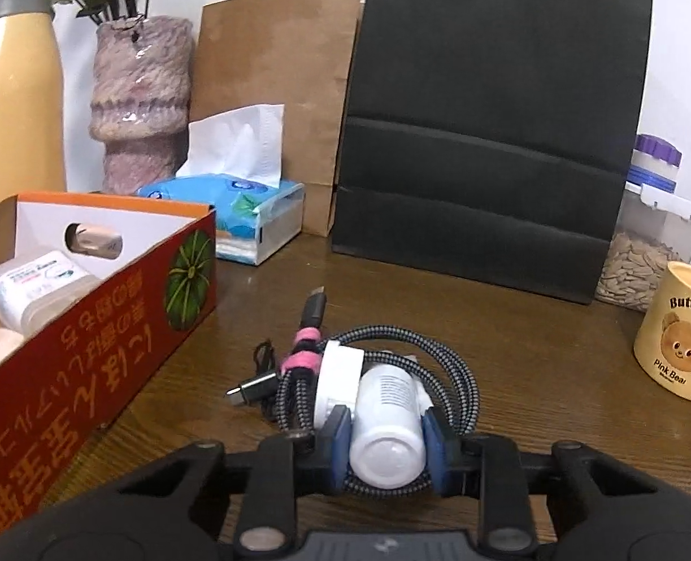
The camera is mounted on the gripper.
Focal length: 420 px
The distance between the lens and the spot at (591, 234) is 328 mm.
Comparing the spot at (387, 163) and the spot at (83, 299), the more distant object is the spot at (387, 163).
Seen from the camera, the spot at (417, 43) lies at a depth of 320 mm.
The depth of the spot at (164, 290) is 214 mm.
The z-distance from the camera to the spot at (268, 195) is 359 mm.
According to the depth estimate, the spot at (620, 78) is 273 mm from the camera.
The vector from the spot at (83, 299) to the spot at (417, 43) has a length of 319 mm.
